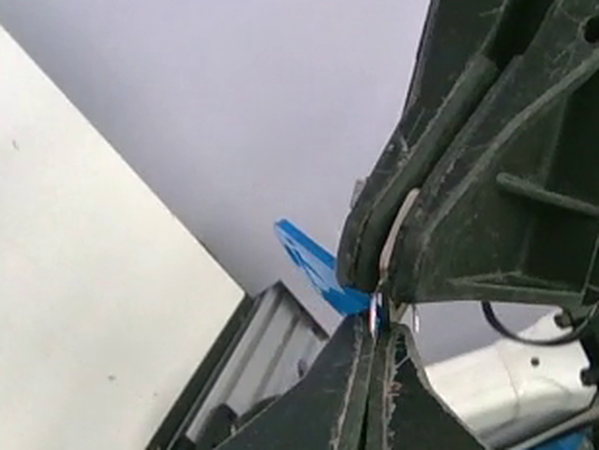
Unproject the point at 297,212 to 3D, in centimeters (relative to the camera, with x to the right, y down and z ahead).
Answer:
(0.0, -1.3, 82.6)

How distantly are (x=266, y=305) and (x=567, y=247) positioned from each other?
0.668 meters

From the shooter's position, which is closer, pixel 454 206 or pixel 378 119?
pixel 454 206

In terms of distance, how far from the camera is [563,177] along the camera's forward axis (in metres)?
0.183

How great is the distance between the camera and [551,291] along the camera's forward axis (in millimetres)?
175

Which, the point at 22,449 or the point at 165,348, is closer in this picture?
the point at 22,449

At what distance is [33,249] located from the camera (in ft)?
2.110

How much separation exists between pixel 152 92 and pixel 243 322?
0.254 m

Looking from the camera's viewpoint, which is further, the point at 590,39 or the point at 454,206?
the point at 590,39

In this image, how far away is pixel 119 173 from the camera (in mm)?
776

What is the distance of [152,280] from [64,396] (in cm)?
16.5

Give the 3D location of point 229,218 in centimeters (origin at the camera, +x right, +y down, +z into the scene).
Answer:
(-7.4, -0.7, 85.1)

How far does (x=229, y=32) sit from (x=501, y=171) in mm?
641

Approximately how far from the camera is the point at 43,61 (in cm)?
82.7

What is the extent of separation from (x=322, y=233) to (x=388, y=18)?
240 millimetres

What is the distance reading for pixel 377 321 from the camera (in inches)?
5.22

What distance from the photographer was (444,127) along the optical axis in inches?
5.93

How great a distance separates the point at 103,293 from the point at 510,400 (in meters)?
0.353

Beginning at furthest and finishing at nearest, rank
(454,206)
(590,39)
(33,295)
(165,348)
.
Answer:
(165,348) → (33,295) → (590,39) → (454,206)

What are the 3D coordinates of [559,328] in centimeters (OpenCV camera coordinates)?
(19.0, 7.6, 53.8)

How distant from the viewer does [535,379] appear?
523 millimetres

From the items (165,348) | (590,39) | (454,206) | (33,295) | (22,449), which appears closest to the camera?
(454,206)

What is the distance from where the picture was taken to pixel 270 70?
766mm
